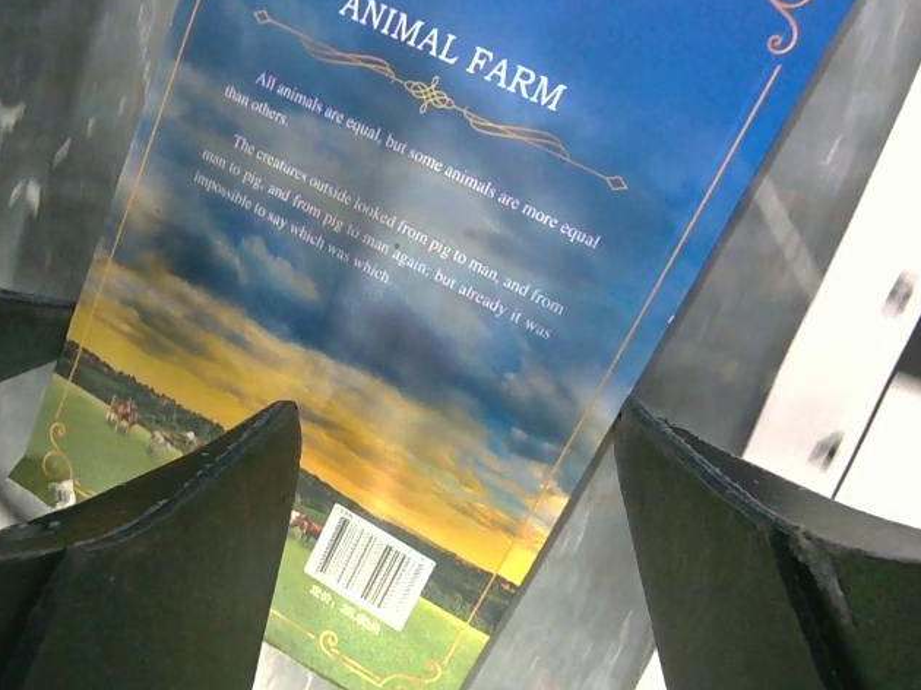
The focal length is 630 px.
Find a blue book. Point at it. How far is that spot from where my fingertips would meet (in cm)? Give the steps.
Where the fingertips would meet: at (456, 412), depth ≈ 15.0 cm
Blue book: at (437, 174), depth ≈ 15.2 cm
Forward = object depth - fingertip depth = 15.2 - 15.0 = 0.2 cm
Right of the fingertips ≈ -0.5 cm
Down from the fingertips ≈ -5.7 cm
Distance = sqrt(forward^2 + right^2 + down^2) = sqrt(0.2^2 + (-0.5)^2 + (-5.7)^2) = 5.7 cm
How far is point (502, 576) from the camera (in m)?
0.162
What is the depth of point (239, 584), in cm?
10.7
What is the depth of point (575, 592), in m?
0.162
